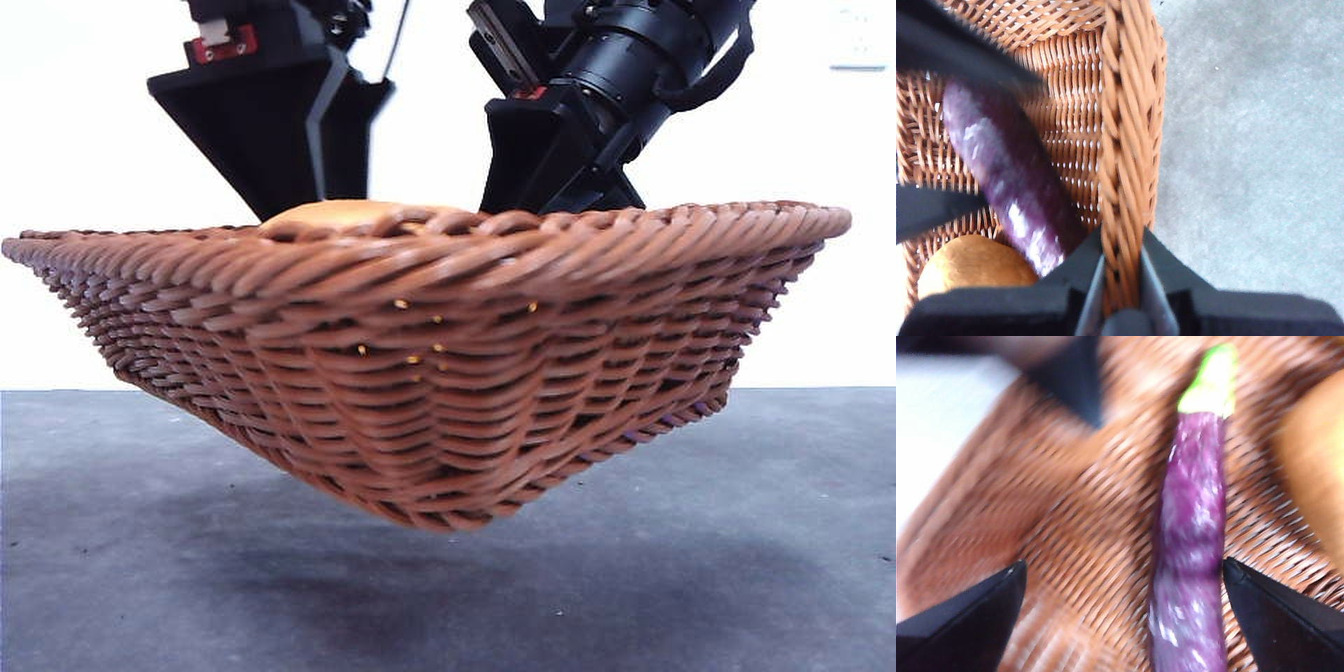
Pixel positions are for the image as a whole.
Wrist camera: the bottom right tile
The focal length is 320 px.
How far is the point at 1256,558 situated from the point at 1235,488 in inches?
1.52

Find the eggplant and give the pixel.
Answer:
[1194, 547]

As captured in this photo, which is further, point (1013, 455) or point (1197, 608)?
point (1013, 455)

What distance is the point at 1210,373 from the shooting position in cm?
15.2

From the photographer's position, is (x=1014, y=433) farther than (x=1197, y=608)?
Yes

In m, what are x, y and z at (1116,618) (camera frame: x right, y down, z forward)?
(-0.005, 0.063, 0.175)

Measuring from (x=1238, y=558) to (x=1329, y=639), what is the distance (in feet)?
0.383

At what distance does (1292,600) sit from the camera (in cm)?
7.8

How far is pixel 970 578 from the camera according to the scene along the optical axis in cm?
17.1

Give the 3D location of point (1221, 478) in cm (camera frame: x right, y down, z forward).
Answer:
(4.0, -1.1, 13.3)

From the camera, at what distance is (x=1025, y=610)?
0.182 metres

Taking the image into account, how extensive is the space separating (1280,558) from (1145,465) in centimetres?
8.4

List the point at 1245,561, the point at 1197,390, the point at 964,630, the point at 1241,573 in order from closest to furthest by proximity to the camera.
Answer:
the point at 964,630 < the point at 1241,573 < the point at 1197,390 < the point at 1245,561

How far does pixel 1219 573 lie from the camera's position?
121 millimetres

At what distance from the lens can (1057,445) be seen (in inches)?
6.50

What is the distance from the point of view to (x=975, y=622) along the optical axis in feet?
0.249

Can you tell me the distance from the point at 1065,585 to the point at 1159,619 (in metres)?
0.094

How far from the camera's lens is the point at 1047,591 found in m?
0.183
